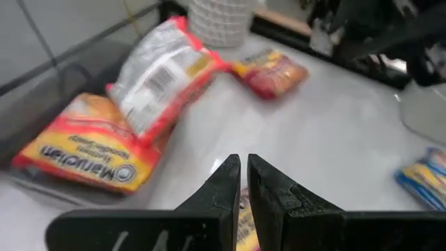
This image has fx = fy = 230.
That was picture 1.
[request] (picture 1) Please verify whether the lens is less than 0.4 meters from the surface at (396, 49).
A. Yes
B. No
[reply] A
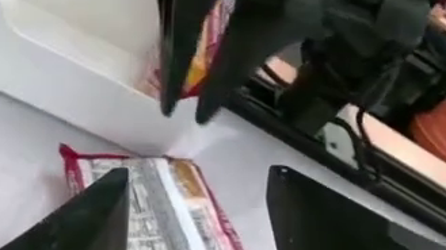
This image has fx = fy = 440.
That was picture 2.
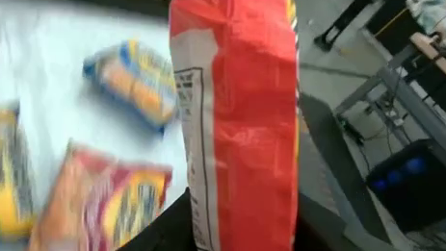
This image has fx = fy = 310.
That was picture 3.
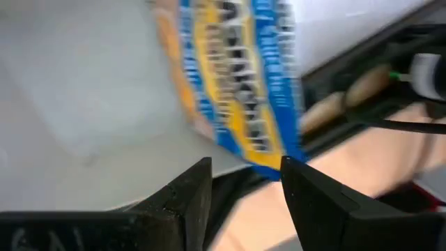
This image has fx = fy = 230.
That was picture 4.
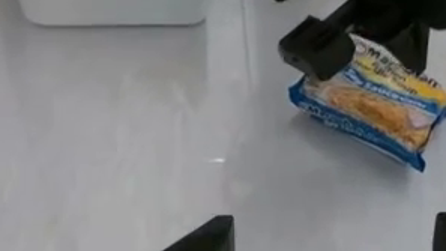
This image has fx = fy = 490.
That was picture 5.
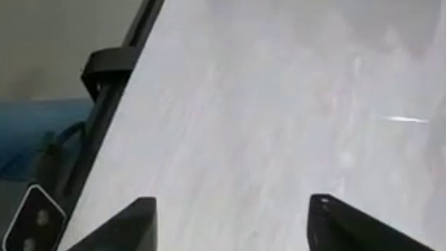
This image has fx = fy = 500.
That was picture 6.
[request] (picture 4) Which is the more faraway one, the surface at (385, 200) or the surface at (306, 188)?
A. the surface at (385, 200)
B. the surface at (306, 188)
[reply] A
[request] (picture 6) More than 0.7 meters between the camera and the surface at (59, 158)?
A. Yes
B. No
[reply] B
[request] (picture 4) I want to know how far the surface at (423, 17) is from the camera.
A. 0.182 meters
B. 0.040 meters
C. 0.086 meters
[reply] A
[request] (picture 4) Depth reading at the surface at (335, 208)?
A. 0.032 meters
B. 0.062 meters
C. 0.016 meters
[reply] B
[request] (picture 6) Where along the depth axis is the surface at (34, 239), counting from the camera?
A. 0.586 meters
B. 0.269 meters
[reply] B
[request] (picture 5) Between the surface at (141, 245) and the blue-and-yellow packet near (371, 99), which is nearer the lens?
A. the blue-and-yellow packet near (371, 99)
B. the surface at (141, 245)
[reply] B
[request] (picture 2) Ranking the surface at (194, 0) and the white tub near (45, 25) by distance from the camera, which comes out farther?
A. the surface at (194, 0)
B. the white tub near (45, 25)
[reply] B
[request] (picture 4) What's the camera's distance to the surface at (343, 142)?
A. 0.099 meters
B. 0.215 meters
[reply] B
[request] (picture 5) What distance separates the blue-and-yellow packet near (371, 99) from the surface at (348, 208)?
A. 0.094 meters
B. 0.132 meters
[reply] A
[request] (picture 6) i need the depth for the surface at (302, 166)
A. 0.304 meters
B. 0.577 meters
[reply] A
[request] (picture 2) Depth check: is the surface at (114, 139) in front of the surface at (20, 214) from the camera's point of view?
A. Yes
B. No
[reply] B
